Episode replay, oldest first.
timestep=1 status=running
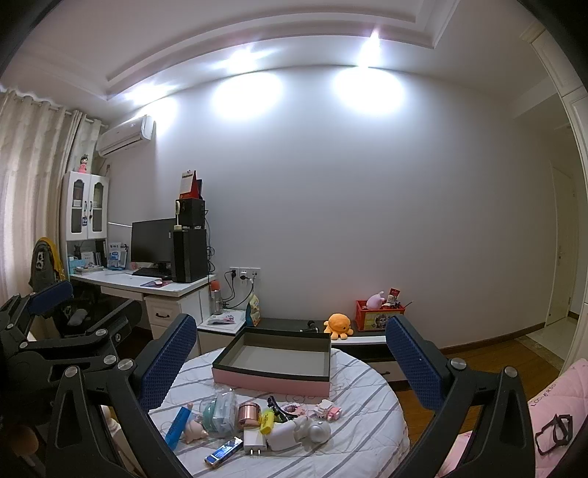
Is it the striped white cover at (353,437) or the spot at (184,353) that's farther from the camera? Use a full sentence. Out of the striped white cover at (353,437) and the spot at (184,353), the one further from the camera is the striped white cover at (353,437).
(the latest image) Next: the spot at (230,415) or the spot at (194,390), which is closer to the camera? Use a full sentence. Of the spot at (230,415) and the spot at (194,390), nearest the camera position is the spot at (230,415).
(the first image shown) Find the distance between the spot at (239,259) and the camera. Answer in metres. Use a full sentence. As far as I can tell, the spot at (239,259) is 1.72 metres from the camera.
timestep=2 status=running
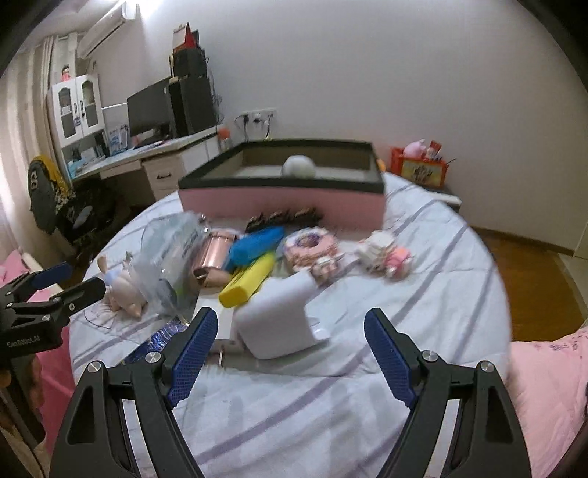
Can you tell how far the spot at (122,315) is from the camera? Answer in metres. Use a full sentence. Seen from the camera, the spot at (122,315) lies at a depth of 0.17 metres.
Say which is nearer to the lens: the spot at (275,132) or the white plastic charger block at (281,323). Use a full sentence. Weighing the spot at (275,132) against the white plastic charger block at (281,323) for camera distance, the nearer is the white plastic charger block at (281,323).
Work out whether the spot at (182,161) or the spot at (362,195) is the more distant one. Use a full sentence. Of the two, the spot at (182,161) and the spot at (362,195), the farther is the spot at (182,161).
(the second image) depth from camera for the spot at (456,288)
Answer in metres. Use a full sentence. Looking through the camera, the spot at (456,288) is about 0.17 metres away.
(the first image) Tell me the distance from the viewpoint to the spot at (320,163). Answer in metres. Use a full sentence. In camera coordinates, the spot at (320,163) has a depth of 1.58 metres.
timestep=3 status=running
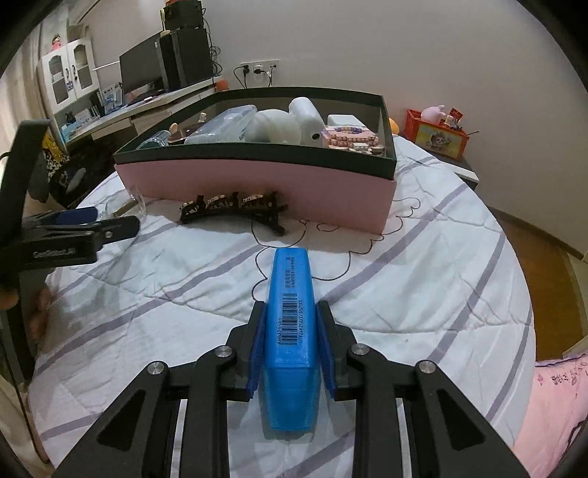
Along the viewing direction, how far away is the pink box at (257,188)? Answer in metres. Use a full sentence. The depth of the pink box at (257,188) is 0.16 metres.
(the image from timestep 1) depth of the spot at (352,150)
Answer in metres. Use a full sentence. Along the camera's viewing axis, the spot at (352,150) is 1.53 metres out.
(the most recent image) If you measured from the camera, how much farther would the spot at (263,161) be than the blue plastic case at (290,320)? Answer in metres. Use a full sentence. Measured from the camera, the spot at (263,161) sits behind the blue plastic case at (290,320) by 0.04 metres.
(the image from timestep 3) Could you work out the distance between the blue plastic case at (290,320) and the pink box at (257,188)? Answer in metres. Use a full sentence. The blue plastic case at (290,320) and the pink box at (257,188) sit about 0.10 metres from each other.
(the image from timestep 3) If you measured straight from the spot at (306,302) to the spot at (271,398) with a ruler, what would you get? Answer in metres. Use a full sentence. The spot at (306,302) and the spot at (271,398) are 0.05 metres apart.
